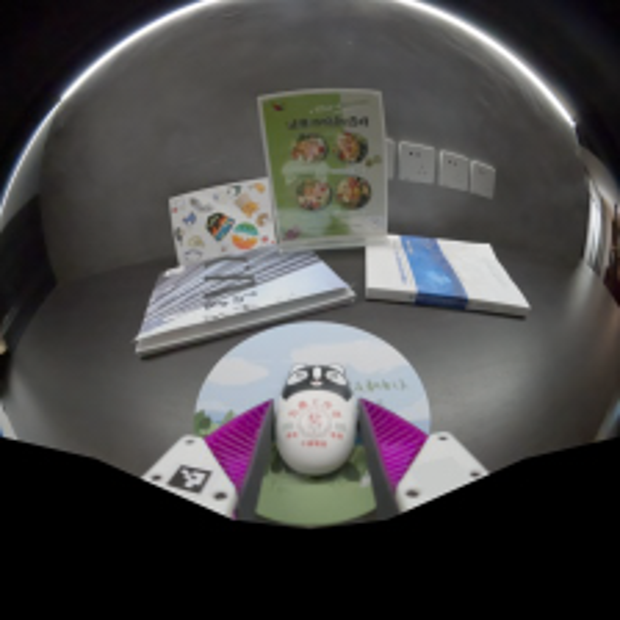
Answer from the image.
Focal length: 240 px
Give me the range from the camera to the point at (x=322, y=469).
I'd estimate 13.1 cm.
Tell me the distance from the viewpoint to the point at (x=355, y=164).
36.7 cm or so.
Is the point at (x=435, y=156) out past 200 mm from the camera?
yes
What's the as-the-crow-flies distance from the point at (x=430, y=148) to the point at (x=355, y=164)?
21.7 cm or so.
